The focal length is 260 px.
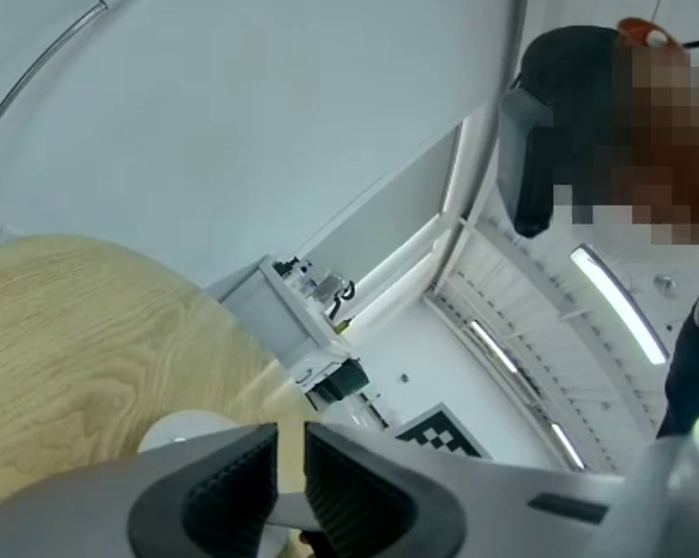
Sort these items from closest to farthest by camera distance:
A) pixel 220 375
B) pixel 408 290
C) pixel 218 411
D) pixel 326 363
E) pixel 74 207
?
pixel 218 411
pixel 220 375
pixel 74 207
pixel 326 363
pixel 408 290

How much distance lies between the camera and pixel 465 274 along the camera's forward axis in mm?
4144

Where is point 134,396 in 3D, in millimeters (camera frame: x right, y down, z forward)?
(-189, 105, 167)

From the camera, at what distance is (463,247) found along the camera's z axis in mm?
3452

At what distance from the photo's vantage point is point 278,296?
1.004 m

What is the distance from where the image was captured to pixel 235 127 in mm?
612

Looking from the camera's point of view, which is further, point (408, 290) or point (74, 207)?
point (408, 290)

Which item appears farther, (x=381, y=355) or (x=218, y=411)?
(x=381, y=355)

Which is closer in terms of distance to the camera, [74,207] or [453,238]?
[74,207]

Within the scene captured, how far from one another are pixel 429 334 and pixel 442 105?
4.312m

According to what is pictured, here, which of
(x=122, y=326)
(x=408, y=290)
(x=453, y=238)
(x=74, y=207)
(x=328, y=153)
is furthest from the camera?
(x=408, y=290)

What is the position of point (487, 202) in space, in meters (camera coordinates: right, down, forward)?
(1.461, -0.802, 2.658)

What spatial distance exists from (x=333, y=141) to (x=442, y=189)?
182.9 centimetres

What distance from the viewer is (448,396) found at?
15.123 ft

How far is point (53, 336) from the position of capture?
0.124 m

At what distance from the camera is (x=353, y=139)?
979mm

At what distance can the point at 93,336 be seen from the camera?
6.53 inches

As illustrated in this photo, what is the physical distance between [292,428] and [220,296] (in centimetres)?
83.7

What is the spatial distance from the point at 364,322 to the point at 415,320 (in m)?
1.616

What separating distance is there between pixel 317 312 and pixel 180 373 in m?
1.480

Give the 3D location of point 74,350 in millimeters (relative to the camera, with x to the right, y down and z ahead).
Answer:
(-228, 57, 137)

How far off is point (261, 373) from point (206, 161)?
585mm

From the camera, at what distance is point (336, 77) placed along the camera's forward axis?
72.0 centimetres
